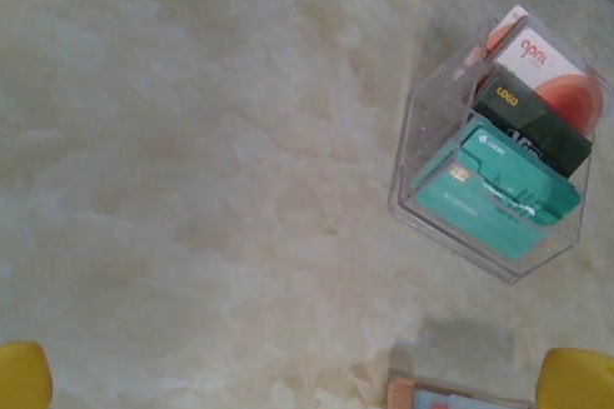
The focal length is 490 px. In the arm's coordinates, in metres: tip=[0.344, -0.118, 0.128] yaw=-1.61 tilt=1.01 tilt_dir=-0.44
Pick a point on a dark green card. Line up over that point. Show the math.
Dark green card: at (529, 119)
Where the gripper would land: (130, 395)
Error right in the picture ≈ 0.192 m
Error up in the picture ≈ 0.153 m
Picture right, in the arm's axes = (cos(yaw), sin(yaw)) = (cos(-1.61), sin(-1.61)) = (-0.039, -0.999)
Picture up, in the arm's axes = (-sin(yaw), cos(yaw)) = (0.999, -0.039)
Move = error right × picture right + error up × picture up = 0.192 × (-0.039, -0.999) + 0.153 × (0.999, -0.039) = (0.145, -0.198) m
New position = tip + move = (0.344, -0.118) + (0.145, -0.198) = (0.489, -0.316) m
Length of the move = √(0.145² + (-0.198)²) = 0.245 m
Lined up before moving (within 0.02 m)? 0.245 ≥ 0.02, so no
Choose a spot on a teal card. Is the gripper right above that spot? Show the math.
Teal card: at (485, 194)
Where the gripper would land: (130, 395)
Error right in the picture ≈ 0.177 m
Error up in the picture ≈ 0.111 m
Picture right, in the arm's axes = (cos(yaw), sin(yaw)) = (cos(-1.61), sin(-1.61)) = (-0.039, -0.999)
Picture up, in the arm's axes = (-sin(yaw), cos(yaw)) = (0.999, -0.039)
Move = error right × picture right + error up × picture up = 0.177 × (-0.039, -0.999) + 0.111 × (0.999, -0.039) = (0.104, -0.181) m
New position = tip + move = (0.344, -0.118) + (0.104, -0.181) = (0.448, -0.299) m
Length of the move = √(0.104² + (-0.181)²) = 0.209 m
Lined up (within 0.02 m)? 0.209 ≥ 0.02, so no
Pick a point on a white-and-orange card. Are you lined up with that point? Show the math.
White-and-orange card: at (548, 69)
Where the gripper would land: (130, 395)
Error right in the picture ≈ 0.195 m
Error up in the picture ≈ 0.179 m
Picture right, in the arm's axes = (cos(yaw), sin(yaw)) = (cos(-1.61), sin(-1.61)) = (-0.039, -0.999)
Picture up, in the arm's axes = (-sin(yaw), cos(yaw)) = (0.999, -0.039)
Move = error right × picture right + error up × picture up = 0.195 × (-0.039, -0.999) + 0.179 × (0.999, -0.039) = (0.171, -0.202) m
New position = tip + move = (0.344, -0.118) + (0.171, -0.202) = (0.515, -0.320) m
Length of the move = √(0.171² + (-0.202)²) = 0.265 m
Lined up (within 0.02 m)? 0.265 ≥ 0.02, so no
